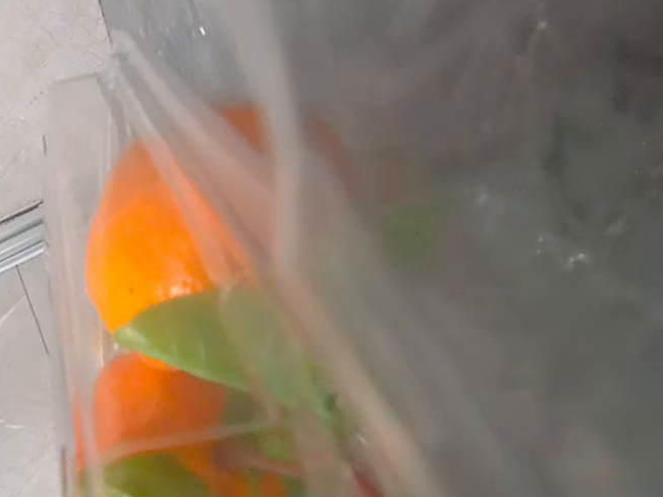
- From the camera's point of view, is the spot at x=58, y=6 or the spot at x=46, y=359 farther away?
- the spot at x=46, y=359
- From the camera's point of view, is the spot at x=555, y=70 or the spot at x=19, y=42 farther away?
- the spot at x=19, y=42
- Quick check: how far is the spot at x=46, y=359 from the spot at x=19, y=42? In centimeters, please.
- Roughly 30.0 centimeters in a straight line.
